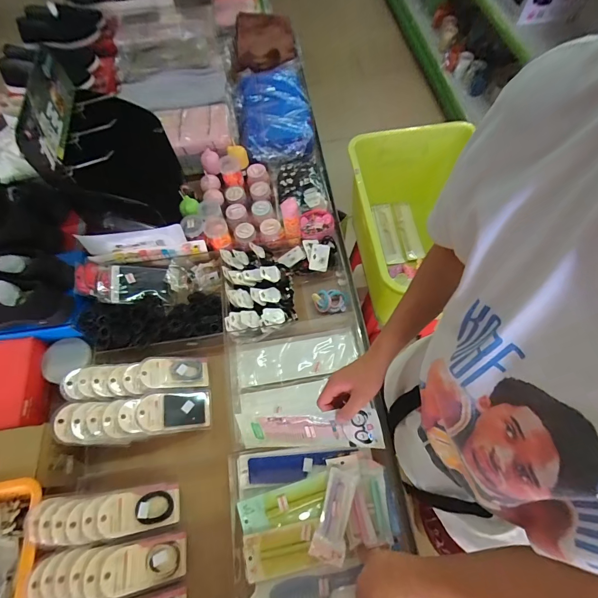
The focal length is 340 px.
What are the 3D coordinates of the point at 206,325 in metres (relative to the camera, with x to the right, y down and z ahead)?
(-0.206, 0.059, 0.753)

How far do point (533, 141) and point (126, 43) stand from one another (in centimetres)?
157.2

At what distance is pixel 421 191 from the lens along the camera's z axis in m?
1.304

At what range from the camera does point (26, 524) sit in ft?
1.804

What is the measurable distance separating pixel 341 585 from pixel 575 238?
67.1 cm

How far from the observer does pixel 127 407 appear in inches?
26.38

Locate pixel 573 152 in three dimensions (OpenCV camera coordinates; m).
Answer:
(0.168, -0.090, 0.207)

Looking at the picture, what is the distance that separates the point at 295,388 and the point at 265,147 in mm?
707

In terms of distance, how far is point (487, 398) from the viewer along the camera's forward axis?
30.4cm

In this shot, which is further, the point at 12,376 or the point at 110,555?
the point at 12,376

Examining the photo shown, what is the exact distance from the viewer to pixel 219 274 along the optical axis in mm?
871

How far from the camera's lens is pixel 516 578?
1.125 ft

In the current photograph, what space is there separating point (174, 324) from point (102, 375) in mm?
174

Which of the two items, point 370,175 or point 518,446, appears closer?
point 518,446

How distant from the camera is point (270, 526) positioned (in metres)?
0.620

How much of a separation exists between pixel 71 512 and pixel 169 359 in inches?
11.83

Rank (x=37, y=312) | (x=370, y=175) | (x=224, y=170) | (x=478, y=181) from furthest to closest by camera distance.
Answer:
(x=370, y=175) → (x=224, y=170) → (x=37, y=312) → (x=478, y=181)

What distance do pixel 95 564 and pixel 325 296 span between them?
2.121 ft

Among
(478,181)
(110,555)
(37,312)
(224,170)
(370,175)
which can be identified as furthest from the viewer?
(370,175)

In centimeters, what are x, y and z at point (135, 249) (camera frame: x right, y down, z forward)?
(-40.5, -12.1, 83.5)

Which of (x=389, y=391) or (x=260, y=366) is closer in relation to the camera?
(x=389, y=391)

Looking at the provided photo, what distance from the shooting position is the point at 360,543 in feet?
2.029

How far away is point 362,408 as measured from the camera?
53.7 cm
